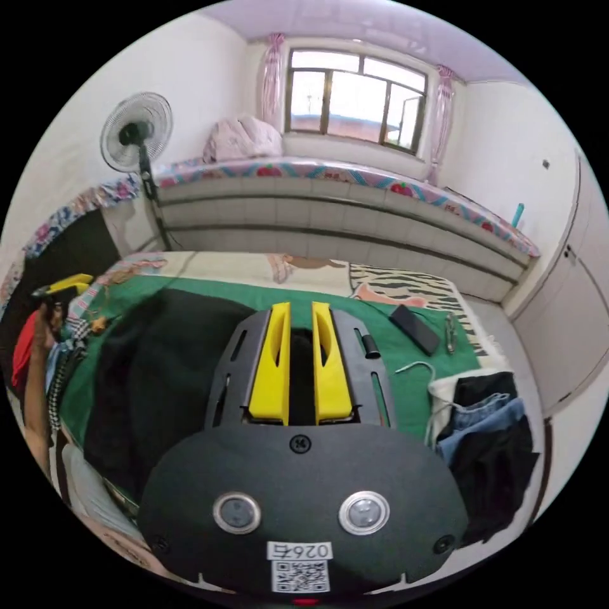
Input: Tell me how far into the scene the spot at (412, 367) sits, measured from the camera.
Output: 41.8 cm.
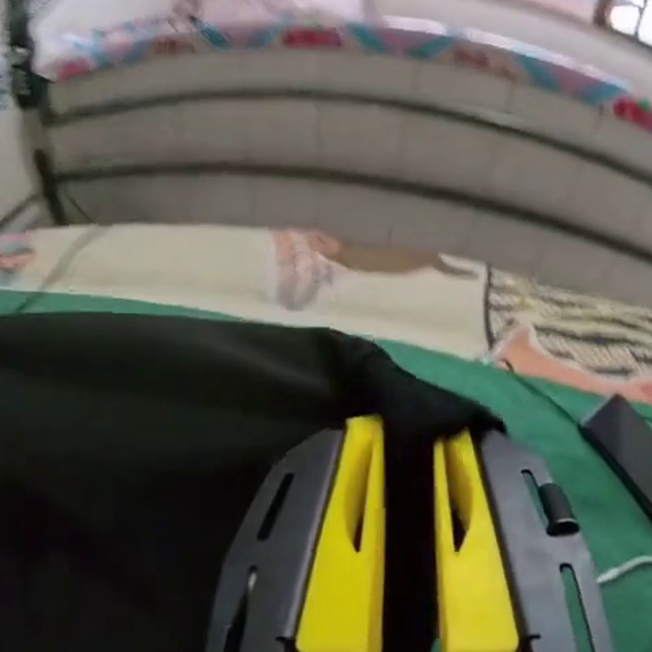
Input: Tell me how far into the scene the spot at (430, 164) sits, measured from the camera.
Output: 98.8 cm.
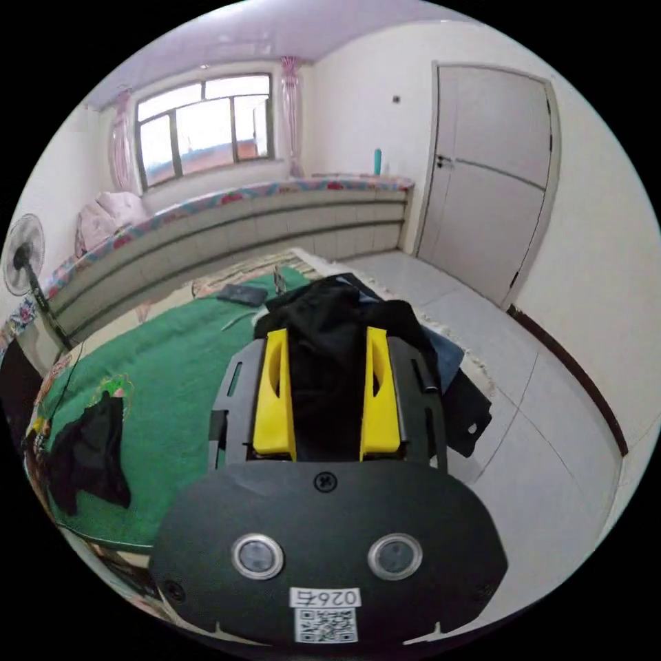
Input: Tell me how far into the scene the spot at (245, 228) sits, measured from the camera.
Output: 117.6 cm.
